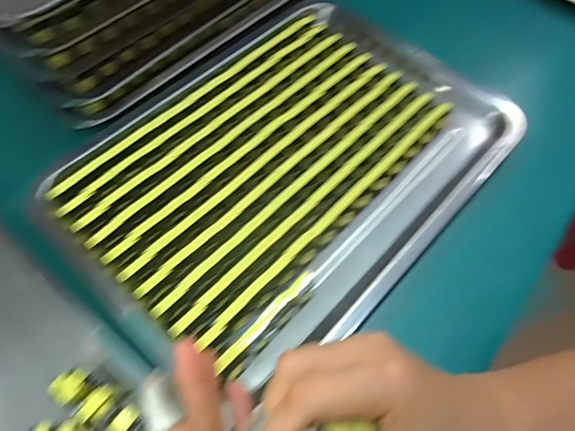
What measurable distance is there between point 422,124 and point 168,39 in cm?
27.5

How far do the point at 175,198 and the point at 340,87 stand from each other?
198 millimetres

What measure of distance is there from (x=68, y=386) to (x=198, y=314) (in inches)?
3.62

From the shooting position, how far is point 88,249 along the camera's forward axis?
1.042ft

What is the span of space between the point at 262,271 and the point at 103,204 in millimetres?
146

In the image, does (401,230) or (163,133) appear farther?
(163,133)

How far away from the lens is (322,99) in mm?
395

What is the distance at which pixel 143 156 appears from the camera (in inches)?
14.35

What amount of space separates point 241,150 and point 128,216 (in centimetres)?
11.1

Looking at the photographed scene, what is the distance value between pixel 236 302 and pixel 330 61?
27.4cm

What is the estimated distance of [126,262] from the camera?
312mm

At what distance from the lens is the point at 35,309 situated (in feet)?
1.00

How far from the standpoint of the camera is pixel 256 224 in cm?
32.8

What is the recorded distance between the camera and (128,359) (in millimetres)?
276

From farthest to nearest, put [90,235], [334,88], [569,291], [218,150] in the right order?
[569,291] > [334,88] > [218,150] > [90,235]

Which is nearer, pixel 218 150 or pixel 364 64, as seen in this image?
pixel 218 150

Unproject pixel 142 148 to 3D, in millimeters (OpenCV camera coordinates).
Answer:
(-130, -60, 368)

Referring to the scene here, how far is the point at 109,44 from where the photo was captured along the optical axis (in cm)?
38.8

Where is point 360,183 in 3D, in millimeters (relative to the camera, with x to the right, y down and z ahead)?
(65, -28, 341)

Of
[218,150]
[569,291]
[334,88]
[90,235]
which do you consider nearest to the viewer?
[90,235]

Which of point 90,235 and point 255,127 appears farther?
point 255,127

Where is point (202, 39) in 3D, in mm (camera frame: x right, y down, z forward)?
(-93, -196, 451)

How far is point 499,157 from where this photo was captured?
0.36 m
